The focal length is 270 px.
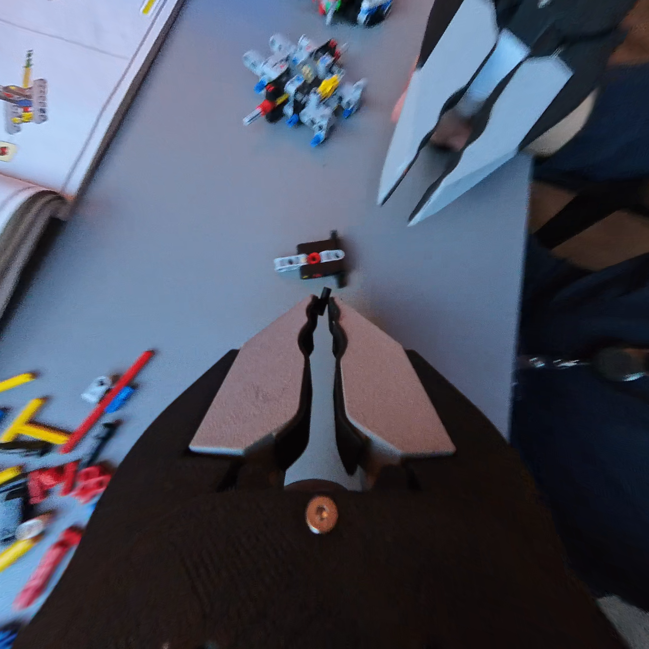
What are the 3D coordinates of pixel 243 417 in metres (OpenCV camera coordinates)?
(-0.021, 0.025, 0.072)

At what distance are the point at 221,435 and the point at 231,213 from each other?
0.17m

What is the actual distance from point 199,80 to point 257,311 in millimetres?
202

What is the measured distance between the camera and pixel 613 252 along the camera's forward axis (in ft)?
3.99

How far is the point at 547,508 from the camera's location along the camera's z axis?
0.859 ft

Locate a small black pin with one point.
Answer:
(323, 296)

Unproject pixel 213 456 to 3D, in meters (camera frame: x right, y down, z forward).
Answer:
(-0.026, 0.031, 0.064)

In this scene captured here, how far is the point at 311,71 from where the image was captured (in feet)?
0.72

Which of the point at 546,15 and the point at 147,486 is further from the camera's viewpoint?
the point at 546,15

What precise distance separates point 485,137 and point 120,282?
0.23 metres

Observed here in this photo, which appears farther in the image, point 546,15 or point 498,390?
point 498,390

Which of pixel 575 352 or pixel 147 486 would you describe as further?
pixel 575 352

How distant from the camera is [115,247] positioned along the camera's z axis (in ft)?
0.58

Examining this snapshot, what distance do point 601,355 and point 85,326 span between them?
370 millimetres

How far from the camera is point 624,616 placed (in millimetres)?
757

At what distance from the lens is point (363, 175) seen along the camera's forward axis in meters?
0.23

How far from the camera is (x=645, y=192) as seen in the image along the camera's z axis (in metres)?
0.32

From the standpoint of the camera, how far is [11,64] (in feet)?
0.63
